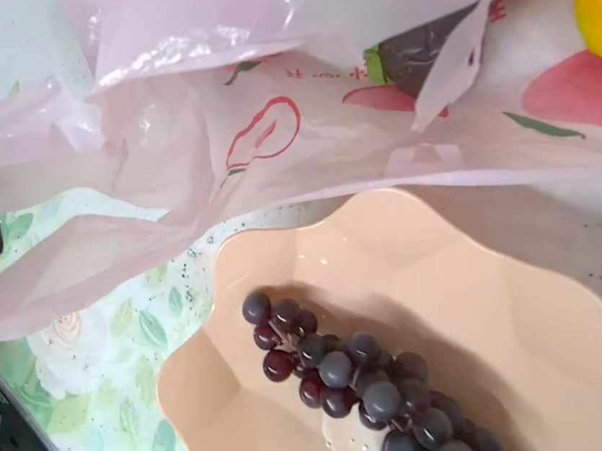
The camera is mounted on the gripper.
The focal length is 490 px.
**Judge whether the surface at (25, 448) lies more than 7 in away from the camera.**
Yes

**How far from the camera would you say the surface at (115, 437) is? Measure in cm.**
Roughly 39.2 cm.

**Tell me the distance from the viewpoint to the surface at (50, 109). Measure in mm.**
Somewhere near 164 mm.

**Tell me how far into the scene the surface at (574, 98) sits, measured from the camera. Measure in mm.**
Roughly 279 mm from the viewpoint.

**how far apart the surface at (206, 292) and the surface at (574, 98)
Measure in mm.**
Straight line: 257 mm.

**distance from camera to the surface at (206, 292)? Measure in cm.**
Its depth is about 36.8 cm.

